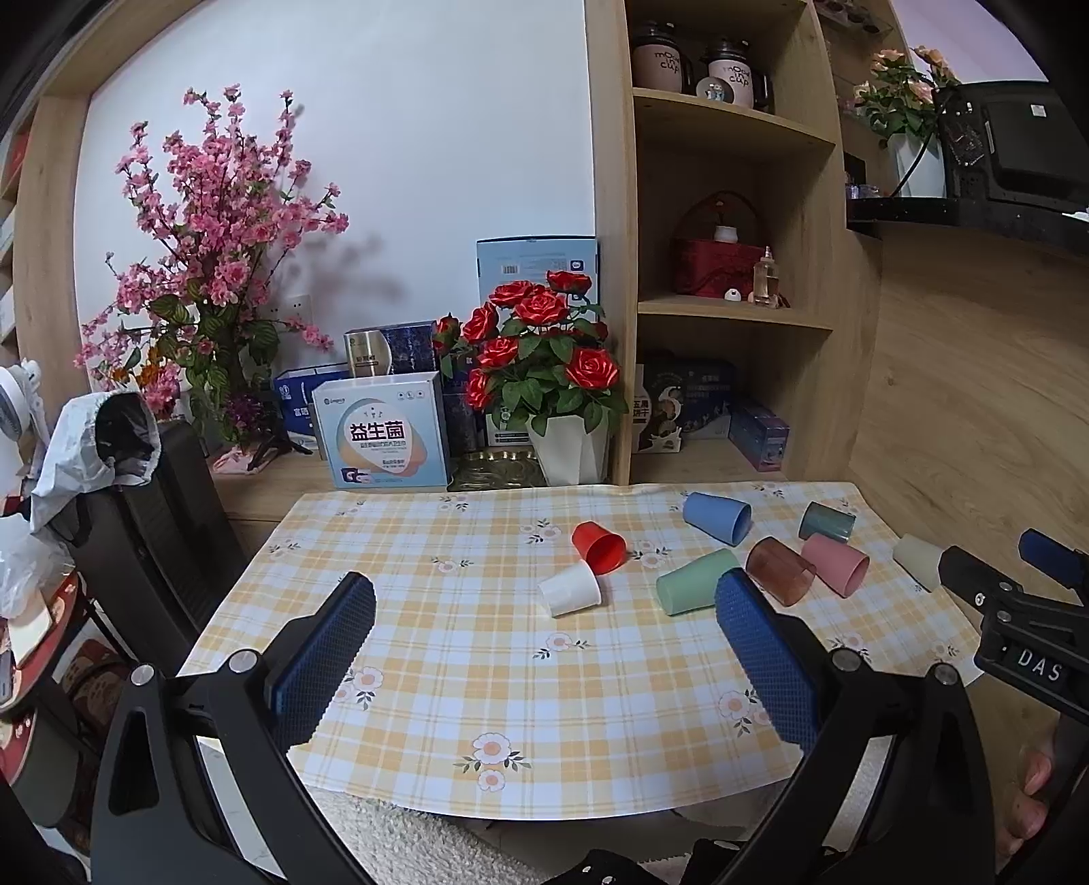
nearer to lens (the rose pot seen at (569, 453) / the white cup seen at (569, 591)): the white cup
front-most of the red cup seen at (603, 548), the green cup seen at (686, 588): the green cup
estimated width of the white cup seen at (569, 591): 6.8 centimeters
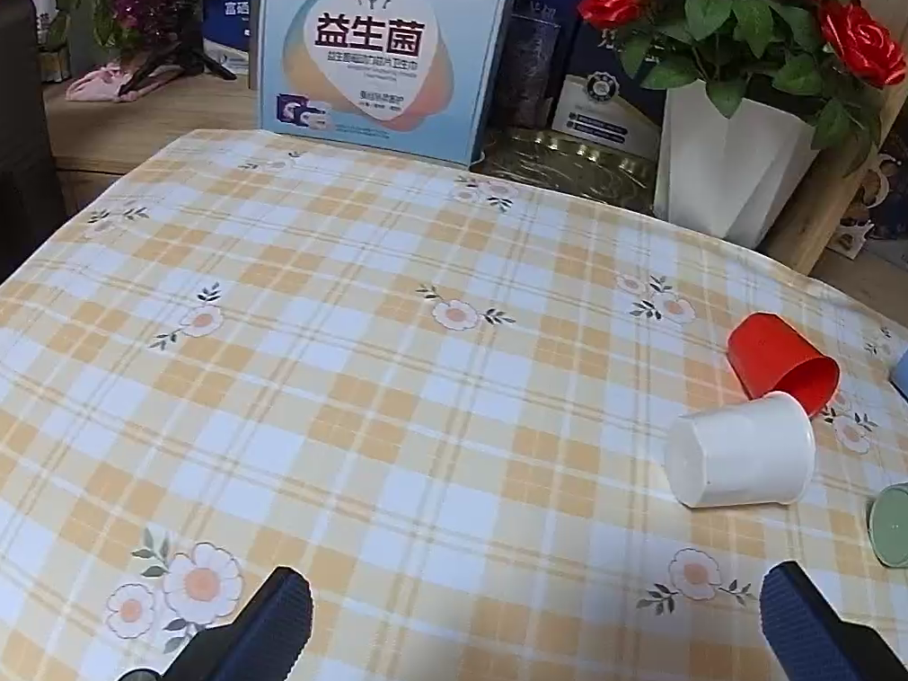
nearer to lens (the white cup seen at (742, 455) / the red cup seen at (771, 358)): the white cup
